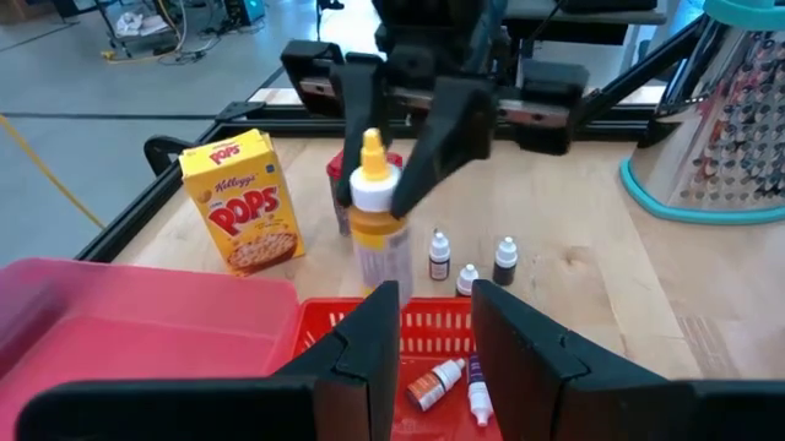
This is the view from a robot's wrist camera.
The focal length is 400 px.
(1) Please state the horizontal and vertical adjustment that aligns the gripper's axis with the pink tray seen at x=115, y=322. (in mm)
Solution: It's 258 millimetres to the left and 144 millimetres down in the gripper's frame.
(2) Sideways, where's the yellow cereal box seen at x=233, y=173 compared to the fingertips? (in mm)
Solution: Close to 139 millimetres to the left.
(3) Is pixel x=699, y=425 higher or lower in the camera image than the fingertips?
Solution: In the camera image, pixel x=699, y=425 appears lower than the fingertips.
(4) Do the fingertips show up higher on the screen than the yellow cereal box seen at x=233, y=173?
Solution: No.
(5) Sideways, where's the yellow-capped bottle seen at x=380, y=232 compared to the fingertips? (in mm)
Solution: Close to 18 millimetres to the left.
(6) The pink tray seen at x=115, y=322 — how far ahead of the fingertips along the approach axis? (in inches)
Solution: I'd say 7.8 inches.
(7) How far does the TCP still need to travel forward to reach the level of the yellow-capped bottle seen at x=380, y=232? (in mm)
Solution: Around 100 millimetres to go.
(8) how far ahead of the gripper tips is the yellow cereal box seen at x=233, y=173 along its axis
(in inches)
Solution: About 8.3 inches, forward only.
